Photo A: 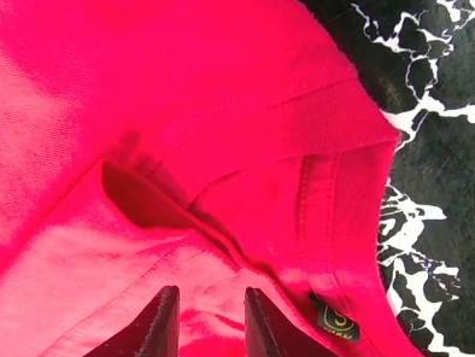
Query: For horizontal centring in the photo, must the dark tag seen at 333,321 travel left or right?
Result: Left
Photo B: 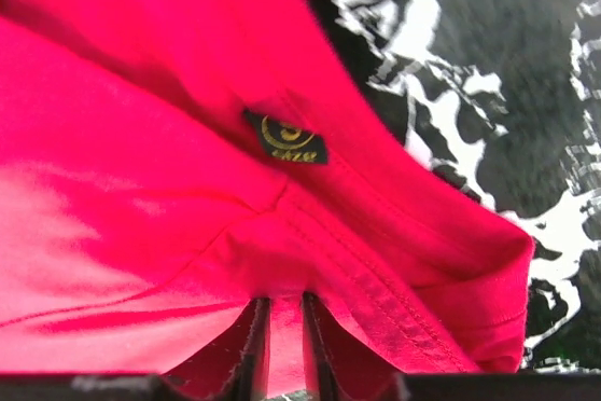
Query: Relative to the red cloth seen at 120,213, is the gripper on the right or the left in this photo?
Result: Right
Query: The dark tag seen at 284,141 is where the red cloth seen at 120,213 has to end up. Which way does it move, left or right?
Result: Right
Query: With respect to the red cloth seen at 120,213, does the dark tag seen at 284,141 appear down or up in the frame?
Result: Up
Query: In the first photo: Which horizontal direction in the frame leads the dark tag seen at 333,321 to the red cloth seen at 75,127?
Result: Left
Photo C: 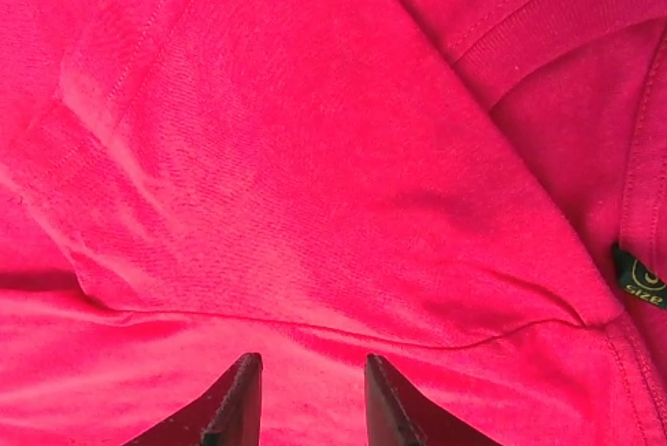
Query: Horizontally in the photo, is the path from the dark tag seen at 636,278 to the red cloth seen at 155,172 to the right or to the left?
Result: Left
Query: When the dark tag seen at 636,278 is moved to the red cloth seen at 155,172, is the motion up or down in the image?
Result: Up
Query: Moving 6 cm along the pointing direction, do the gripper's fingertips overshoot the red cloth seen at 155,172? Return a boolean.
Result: False
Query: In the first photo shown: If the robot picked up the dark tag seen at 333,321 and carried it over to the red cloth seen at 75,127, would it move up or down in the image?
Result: Up
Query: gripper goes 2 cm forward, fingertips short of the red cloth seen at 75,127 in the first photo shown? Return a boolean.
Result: True
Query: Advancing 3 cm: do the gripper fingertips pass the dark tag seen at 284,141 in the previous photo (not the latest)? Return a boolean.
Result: True
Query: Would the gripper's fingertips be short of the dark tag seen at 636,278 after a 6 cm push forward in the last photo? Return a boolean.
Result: False
